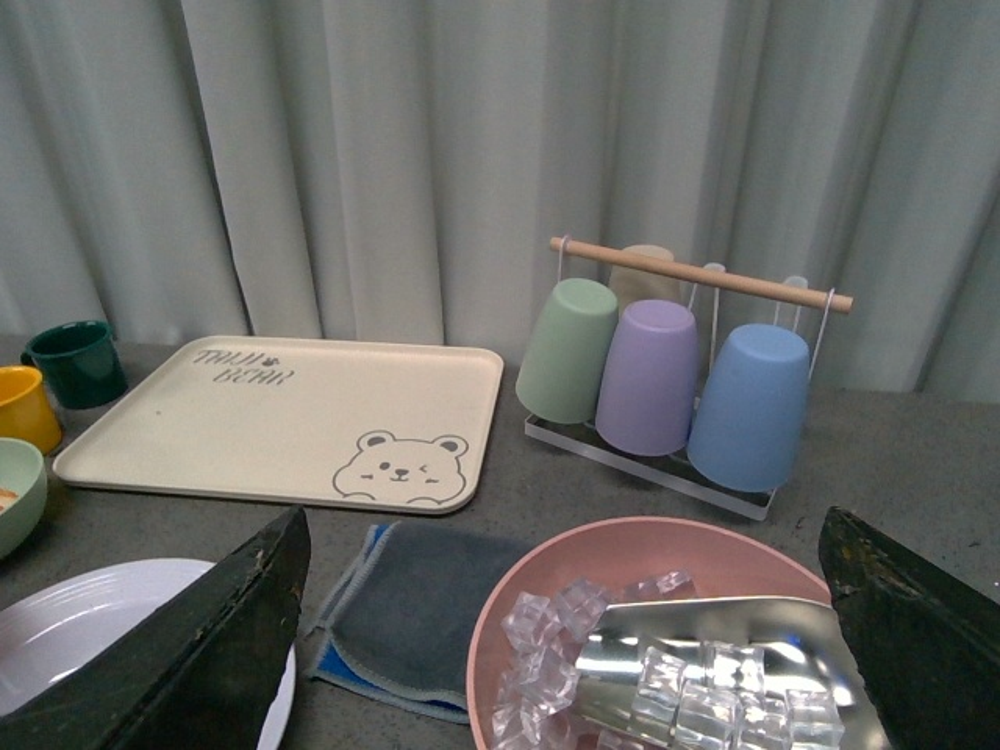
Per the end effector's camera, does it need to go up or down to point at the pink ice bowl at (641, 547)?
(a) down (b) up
a

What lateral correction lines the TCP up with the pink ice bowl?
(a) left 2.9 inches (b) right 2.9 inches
b

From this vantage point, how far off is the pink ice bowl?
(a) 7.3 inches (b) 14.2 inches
b

